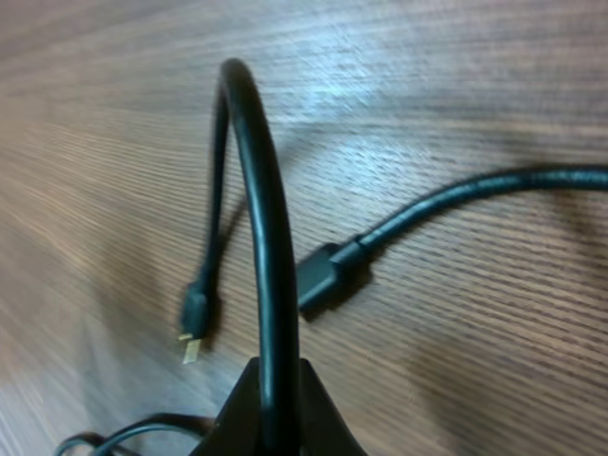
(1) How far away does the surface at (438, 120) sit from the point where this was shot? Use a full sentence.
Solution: Relative to the camera, the surface at (438, 120) sits at a depth of 109 millimetres.
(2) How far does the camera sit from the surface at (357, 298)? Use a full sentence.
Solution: Measured from the camera, the surface at (357, 298) is 127 millimetres away.
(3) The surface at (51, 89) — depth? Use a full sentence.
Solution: The surface at (51, 89) sits 251 millimetres from the camera.
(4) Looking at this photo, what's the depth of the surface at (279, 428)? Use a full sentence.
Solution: From the viewpoint of this photo, the surface at (279, 428) is 64 millimetres away.
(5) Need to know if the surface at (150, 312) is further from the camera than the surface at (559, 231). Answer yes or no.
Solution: Yes.
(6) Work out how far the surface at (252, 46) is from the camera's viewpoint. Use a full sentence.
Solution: The z-distance from the camera to the surface at (252, 46) is 146 millimetres.
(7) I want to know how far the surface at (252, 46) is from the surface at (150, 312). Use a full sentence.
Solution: Taking depth into account, the surface at (252, 46) and the surface at (150, 312) are 132 millimetres apart.
